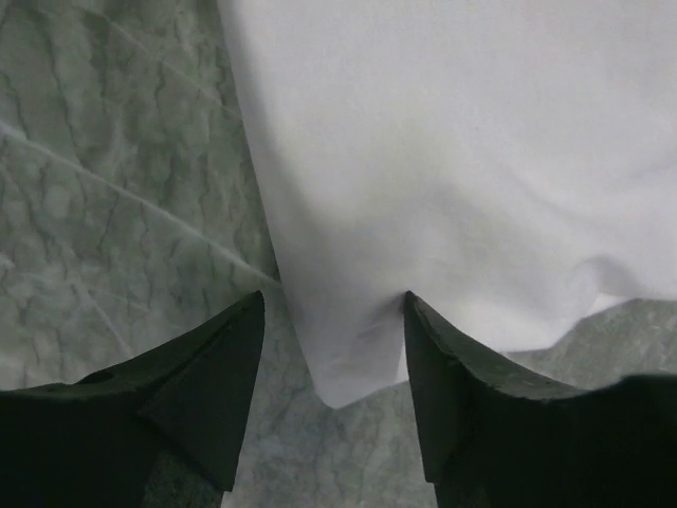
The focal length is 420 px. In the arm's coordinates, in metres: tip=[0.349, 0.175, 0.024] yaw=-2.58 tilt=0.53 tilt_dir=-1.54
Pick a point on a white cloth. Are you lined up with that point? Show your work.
White cloth: pixel (469, 153)
Spot straight below the gripper: (330, 300)
Error right in the image: about 0.046 m
Error up in the image: about 0.051 m
Image right, in the arm's axes = (cos(yaw), sin(yaw)) = (cos(-2.58), sin(-2.58)) = (-0.846, -0.533)
Image up, in the arm's axes = (-sin(yaw), cos(yaw)) = (0.533, -0.846)
Move = error right * image right + error up * image up = 0.046 * (-0.846, -0.533) + 0.051 * (0.533, -0.846) = (-0.012, -0.068) m
Target = tip + move = (0.349, 0.175) + (-0.012, -0.068) = (0.337, 0.107) m
Distance to move = sqrt((-0.012)^2 + (-0.068)^2) = 0.069 m
Lined up (within 0.02 m)? 0.069 >= 0.02, so no
